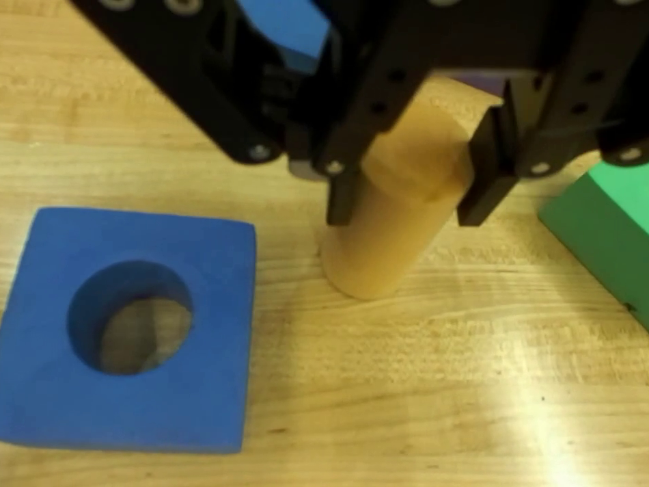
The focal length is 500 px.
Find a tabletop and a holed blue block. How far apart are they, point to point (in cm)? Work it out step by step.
Tabletop: pixel (298, 384), depth ~ 19.1 cm
Holed blue block: pixel (124, 400), depth ~ 14.4 cm
Offset across the image ~ 5.0 cm
Depth offset = 19.1 - 14.4 = 4.7 cm
Straight-line distance = sqrt(offset across the image**2 + depth offset**2) = sqrt(5.0**2 + 4.7**2) = 6.9 cm
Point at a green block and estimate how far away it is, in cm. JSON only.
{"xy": [640, 247], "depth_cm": 20.6}
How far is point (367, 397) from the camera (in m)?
0.192
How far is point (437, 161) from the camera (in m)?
0.146
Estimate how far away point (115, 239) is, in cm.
17.0
